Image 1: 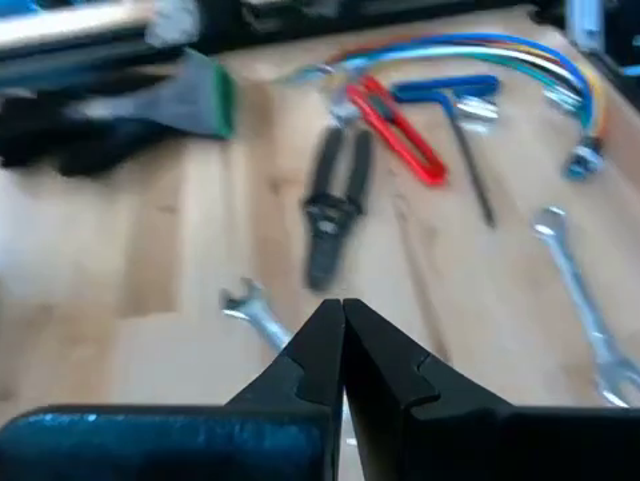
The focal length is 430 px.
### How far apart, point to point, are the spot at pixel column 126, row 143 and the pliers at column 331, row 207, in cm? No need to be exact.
approx. 20 cm

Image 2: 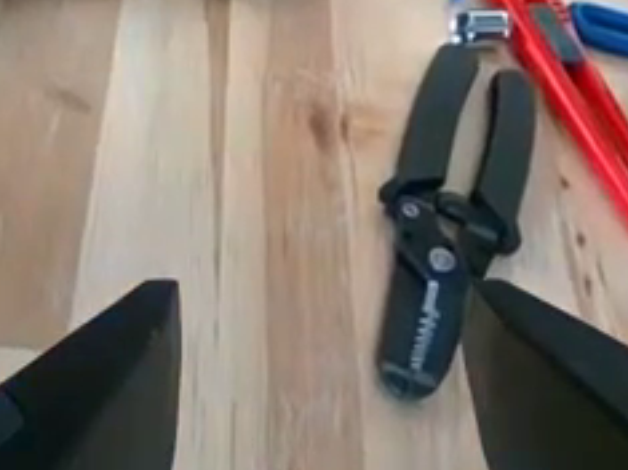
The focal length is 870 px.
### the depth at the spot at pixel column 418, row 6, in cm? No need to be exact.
approx. 38 cm

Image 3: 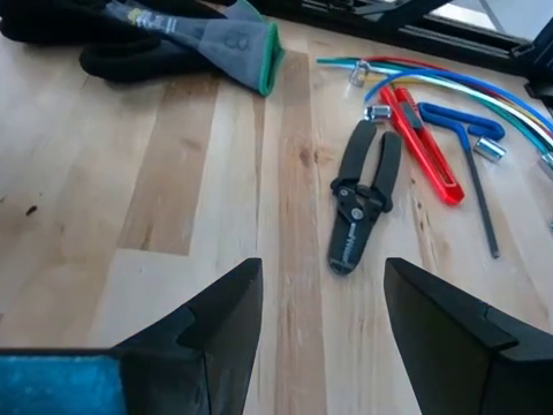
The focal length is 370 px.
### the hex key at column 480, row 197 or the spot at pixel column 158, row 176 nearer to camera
the spot at pixel column 158, row 176

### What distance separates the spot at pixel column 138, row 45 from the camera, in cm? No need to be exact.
approx. 31 cm

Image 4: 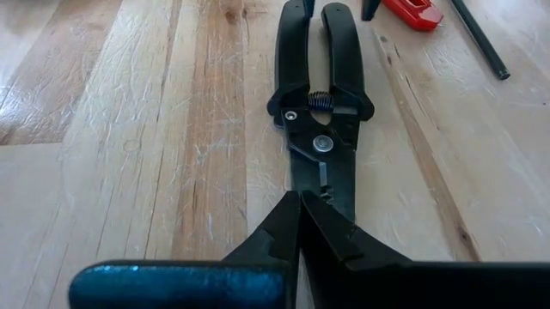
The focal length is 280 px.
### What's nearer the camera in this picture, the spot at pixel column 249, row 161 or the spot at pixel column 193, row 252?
the spot at pixel column 193, row 252

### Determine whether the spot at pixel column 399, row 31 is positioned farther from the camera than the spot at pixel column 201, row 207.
yep

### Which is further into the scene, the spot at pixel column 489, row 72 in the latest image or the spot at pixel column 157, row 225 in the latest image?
the spot at pixel column 489, row 72 in the latest image

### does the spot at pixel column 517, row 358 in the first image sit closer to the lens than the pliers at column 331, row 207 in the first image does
yep

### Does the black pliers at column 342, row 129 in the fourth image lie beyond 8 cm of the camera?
yep

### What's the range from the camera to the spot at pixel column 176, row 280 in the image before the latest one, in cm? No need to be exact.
approx. 23 cm

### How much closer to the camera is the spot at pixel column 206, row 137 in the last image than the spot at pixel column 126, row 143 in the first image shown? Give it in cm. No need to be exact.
23 cm

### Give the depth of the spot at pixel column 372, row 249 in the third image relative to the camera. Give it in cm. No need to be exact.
approx. 27 cm

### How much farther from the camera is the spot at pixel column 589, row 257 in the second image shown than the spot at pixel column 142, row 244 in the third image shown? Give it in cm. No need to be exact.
9 cm

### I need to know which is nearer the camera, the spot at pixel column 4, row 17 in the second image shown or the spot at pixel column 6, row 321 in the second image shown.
the spot at pixel column 6, row 321 in the second image shown

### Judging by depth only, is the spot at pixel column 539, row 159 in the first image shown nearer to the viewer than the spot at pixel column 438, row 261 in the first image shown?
nope

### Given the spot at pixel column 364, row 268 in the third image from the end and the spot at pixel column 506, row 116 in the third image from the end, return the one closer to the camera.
the spot at pixel column 364, row 268 in the third image from the end

